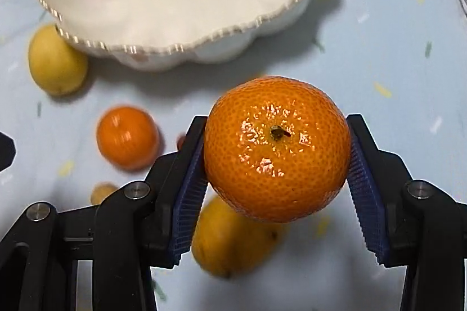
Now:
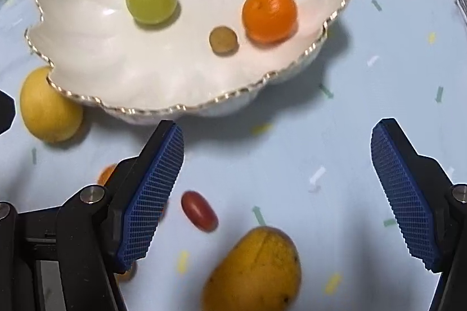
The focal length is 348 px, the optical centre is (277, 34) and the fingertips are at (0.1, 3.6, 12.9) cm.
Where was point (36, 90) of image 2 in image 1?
[44, 41]
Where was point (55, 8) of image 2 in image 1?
out of view
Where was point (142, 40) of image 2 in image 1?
[146, 1]
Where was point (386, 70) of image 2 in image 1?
[377, 27]
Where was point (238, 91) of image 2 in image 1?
[231, 30]
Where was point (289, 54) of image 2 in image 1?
[280, 0]
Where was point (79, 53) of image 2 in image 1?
[87, 11]
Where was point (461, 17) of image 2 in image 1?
out of view
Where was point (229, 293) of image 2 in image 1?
[217, 225]
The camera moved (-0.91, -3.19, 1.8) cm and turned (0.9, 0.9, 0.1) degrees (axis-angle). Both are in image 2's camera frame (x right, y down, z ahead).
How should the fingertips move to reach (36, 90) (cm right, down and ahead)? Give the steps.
Same point in image 1: (44, 41)
Lens distortion: too large to triangulate
Depth by eye ≈ 21.1 cm
Right of the camera ≈ -17.9 cm
Down from the camera ≈ 4.2 cm
From the fingertips = (right, down, depth) - fingertips = (-17.9, 4.2, 21.1) - (0.1, 3.6, 12.9) = (-18.0, 0.6, 8.2) cm
Between the fingers? no
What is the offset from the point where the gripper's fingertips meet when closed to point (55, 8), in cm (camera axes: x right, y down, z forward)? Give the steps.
Same point in image 1: out of view, so can't triangulate
Depth by eye ≈ 27.4 cm
Right of the camera ≈ -20.5 cm
Down from the camera ≈ -2.3 cm
From the fingertips = (right, down, depth) - fingertips = (-20.5, -2.3, 27.4) - (0.1, 3.6, 12.9) = (-20.6, -5.9, 14.5) cm
Between the fingers? no
